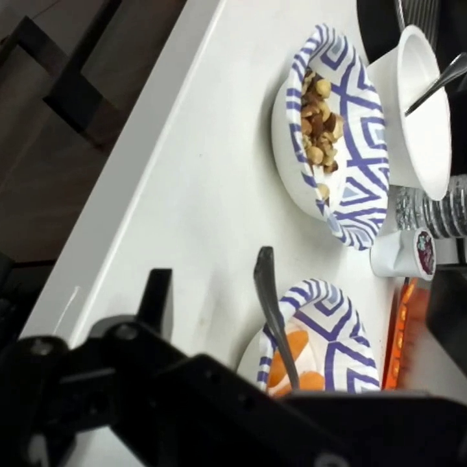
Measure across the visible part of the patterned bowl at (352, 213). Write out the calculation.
Real size ≈ 13.7 cm
Opposite edges: (319, 25), (337, 238)
Size in the image = √((337 − 319)² + (238 − 25)²) = 214 px
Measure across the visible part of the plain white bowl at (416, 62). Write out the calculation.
Real size ≈ 13.1 cm
Opposite edges: (398, 42), (430, 198)
Size in the image = √((430 − 398)² + (198 − 42)²) = 159 px
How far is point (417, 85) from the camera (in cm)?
45.7
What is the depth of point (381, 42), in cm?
44.9
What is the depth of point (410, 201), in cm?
47.7
